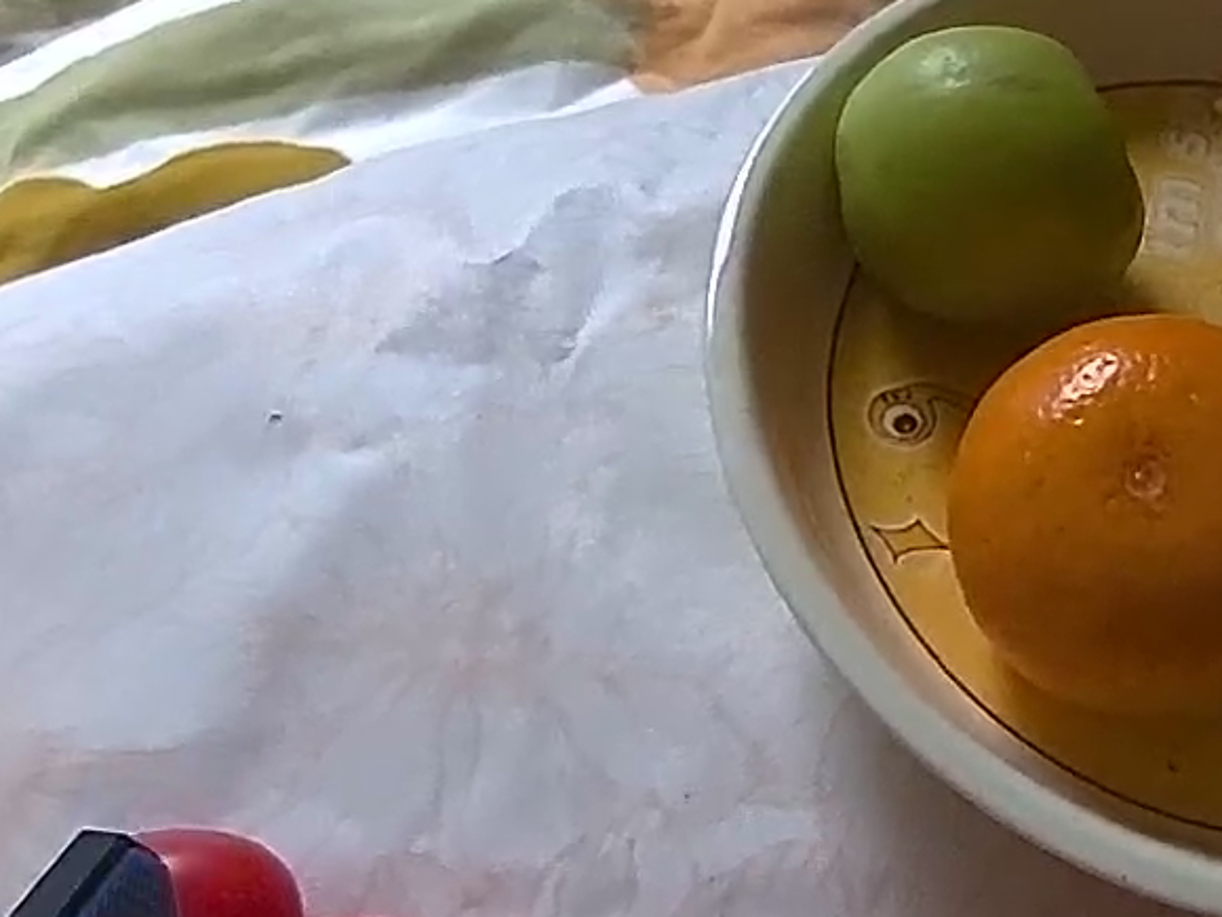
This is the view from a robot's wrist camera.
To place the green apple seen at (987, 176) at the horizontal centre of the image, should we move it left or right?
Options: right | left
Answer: left
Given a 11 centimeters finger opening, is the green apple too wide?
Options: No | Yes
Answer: No
